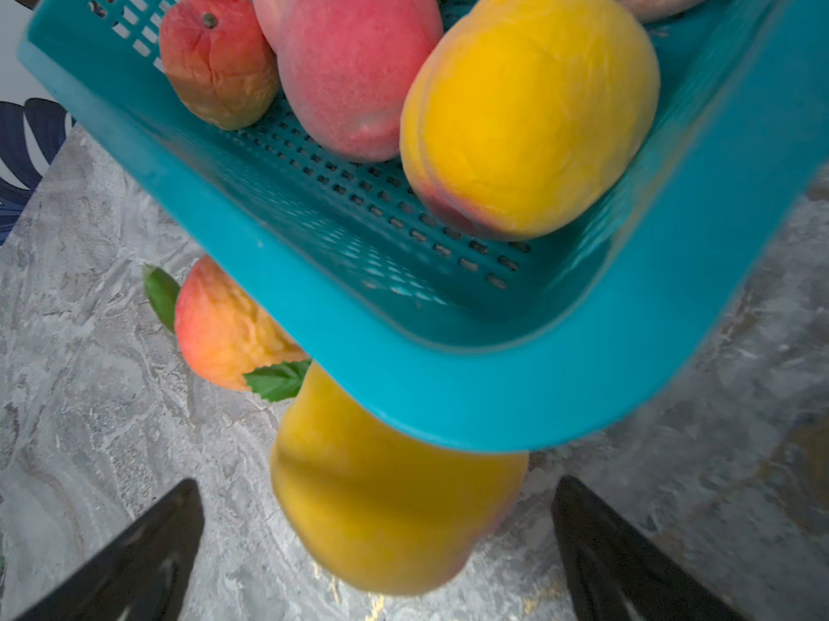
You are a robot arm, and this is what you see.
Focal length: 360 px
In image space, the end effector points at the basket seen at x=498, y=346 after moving up.
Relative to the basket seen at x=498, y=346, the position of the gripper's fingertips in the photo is lower.
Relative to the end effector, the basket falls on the right.
